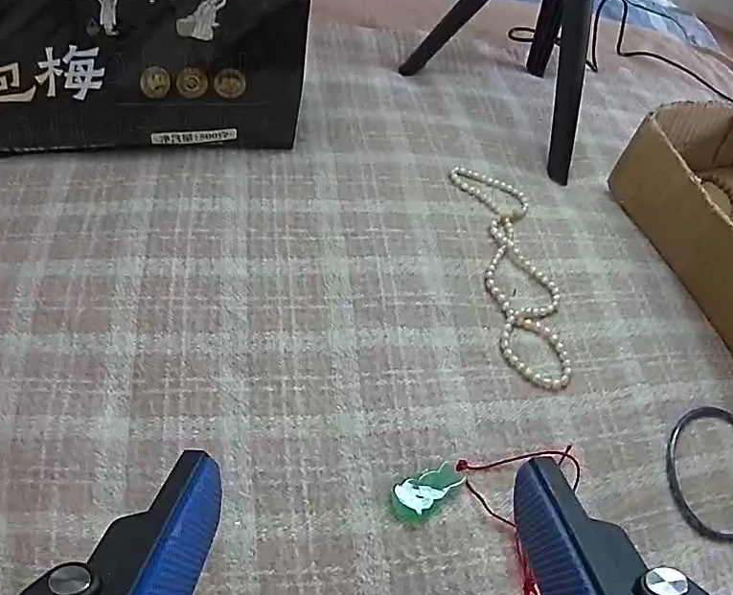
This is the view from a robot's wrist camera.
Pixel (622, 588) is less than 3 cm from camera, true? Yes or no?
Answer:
No
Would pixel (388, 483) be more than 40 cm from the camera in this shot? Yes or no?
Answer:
No
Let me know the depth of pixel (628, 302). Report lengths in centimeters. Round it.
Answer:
~30 cm
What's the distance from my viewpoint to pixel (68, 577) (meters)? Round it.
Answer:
~0.07 m
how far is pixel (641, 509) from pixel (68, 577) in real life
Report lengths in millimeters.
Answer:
~230 mm
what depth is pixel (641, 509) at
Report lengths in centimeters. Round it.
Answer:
~23 cm
